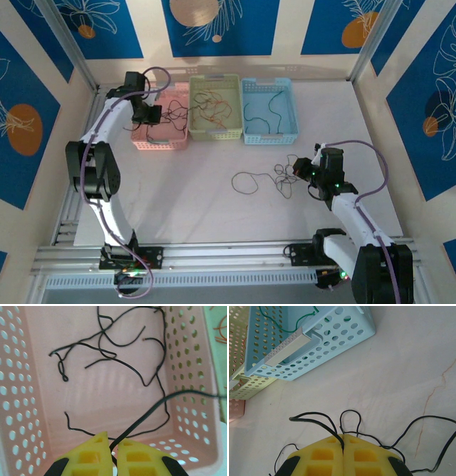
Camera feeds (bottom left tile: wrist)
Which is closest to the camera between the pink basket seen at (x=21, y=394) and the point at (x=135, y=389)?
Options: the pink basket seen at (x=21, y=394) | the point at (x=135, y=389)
the pink basket seen at (x=21, y=394)
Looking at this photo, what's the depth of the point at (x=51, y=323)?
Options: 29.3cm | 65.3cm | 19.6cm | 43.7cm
19.6cm
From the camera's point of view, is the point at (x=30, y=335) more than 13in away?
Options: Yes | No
No
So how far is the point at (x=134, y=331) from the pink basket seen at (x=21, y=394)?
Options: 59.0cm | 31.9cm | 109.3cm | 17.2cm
17.2cm
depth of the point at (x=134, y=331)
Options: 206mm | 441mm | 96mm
206mm
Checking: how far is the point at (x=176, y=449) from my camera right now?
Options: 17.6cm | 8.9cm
17.6cm
